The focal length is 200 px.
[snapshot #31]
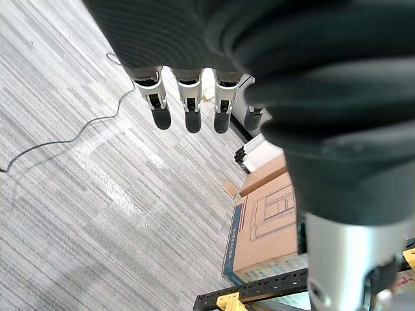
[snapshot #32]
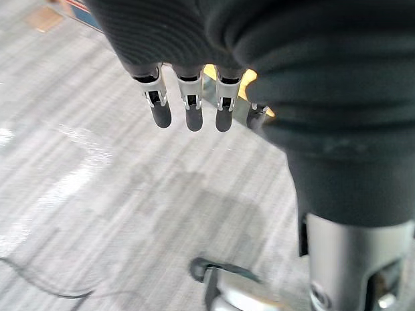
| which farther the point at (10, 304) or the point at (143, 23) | The point at (10, 304). |
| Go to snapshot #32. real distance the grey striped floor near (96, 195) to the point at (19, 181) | 9.3 inches. |
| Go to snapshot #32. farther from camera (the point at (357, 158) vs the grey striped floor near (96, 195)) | The grey striped floor near (96, 195). |
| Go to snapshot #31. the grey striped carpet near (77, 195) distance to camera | 24.8 inches. |
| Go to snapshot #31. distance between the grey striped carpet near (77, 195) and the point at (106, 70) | 28.7 inches. |
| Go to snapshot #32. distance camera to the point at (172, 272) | 20.4 inches. |
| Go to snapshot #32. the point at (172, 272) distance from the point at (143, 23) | 22.5 inches. |
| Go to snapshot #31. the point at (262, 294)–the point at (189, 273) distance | 12.2 inches. |
